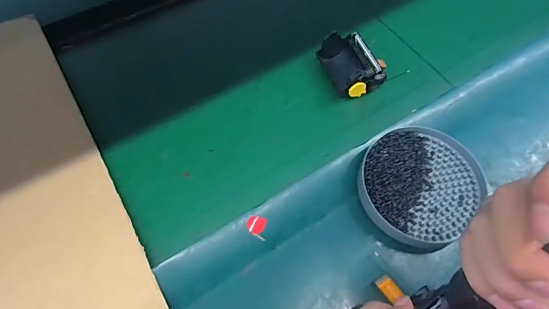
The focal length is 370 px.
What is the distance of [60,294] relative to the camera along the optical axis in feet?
0.995

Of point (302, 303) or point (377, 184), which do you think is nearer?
point (302, 303)

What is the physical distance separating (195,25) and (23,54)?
0.669 ft

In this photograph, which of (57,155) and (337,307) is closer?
(337,307)

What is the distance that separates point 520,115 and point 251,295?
1.142 ft

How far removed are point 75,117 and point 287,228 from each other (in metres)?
0.251

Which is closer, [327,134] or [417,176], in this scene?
[417,176]

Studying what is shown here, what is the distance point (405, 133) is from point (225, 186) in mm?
188

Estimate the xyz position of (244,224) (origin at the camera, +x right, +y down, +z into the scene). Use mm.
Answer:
(-27, 63, 335)

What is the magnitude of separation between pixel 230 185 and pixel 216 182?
0.015 metres

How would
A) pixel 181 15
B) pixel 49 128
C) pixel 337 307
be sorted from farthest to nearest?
1. pixel 181 15
2. pixel 49 128
3. pixel 337 307

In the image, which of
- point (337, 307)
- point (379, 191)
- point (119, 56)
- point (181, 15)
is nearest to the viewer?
point (337, 307)

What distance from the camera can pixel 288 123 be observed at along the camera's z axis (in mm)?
404

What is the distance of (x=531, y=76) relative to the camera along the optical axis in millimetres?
430

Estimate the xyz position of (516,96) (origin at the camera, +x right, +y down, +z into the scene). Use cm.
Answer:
(27.4, -6.6, 41.9)

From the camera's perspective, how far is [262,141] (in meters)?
0.395

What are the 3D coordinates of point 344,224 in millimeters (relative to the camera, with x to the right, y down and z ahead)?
(64, 64, 338)

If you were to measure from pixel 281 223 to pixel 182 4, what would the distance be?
33.8cm

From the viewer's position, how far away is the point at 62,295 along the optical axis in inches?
11.92

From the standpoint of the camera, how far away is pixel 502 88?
0.419m

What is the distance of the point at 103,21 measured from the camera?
0.453 m

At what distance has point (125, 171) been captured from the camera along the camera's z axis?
0.364 m

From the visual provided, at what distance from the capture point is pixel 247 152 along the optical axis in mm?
391
